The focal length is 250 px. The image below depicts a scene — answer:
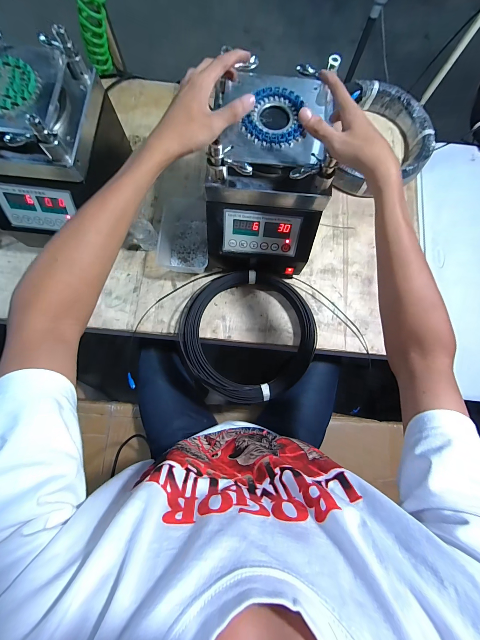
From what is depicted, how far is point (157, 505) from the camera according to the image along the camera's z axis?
0.746 ft

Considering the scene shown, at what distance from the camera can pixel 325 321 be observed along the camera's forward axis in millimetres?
636

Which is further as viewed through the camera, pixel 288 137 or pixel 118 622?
pixel 288 137

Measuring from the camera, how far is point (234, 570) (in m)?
0.168

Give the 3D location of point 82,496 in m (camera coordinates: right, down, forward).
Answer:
(-0.137, 0.154, 0.223)

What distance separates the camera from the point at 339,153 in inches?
13.33

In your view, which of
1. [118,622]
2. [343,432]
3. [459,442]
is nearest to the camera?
[118,622]

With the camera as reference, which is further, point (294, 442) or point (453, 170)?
point (453, 170)

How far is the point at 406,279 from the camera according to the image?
0.326m

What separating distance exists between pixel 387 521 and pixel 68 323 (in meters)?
0.360

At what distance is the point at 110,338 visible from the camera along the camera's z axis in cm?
133.1

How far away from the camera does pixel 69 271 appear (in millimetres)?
272

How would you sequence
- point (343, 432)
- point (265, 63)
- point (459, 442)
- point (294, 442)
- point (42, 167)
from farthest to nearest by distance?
point (265, 63), point (343, 432), point (42, 167), point (294, 442), point (459, 442)

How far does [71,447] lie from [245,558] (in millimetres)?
161

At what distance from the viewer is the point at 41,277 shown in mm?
263

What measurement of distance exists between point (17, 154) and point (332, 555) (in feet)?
2.272

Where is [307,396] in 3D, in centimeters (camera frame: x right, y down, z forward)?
(17.5, 19.7, 66.1)

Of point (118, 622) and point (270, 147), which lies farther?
point (270, 147)

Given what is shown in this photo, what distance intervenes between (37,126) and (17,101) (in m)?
0.085

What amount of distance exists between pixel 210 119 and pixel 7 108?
1.144 feet

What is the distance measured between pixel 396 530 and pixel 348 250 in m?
0.606

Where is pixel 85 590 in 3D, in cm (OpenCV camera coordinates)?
(-9.5, 16.6, 15.6)

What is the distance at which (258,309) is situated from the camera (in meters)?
0.638
